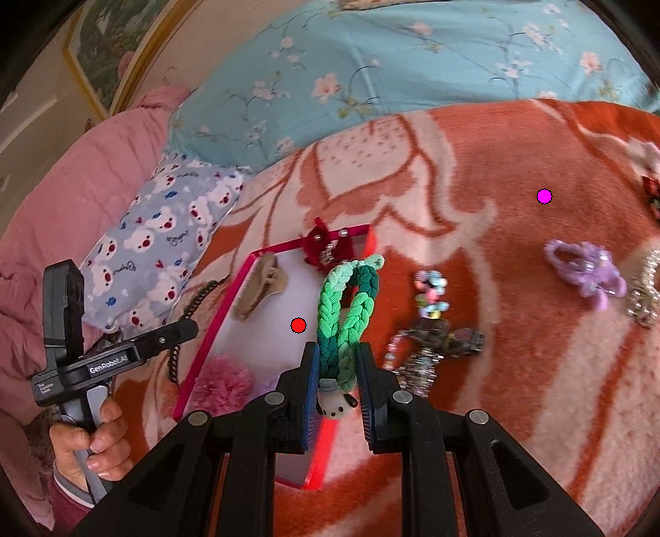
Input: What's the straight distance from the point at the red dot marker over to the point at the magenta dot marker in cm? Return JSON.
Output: {"estimate_cm": 33.1}
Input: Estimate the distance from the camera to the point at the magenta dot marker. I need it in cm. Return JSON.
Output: {"estimate_cm": 21.0}
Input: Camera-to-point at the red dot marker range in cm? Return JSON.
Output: {"estimate_cm": 28.5}
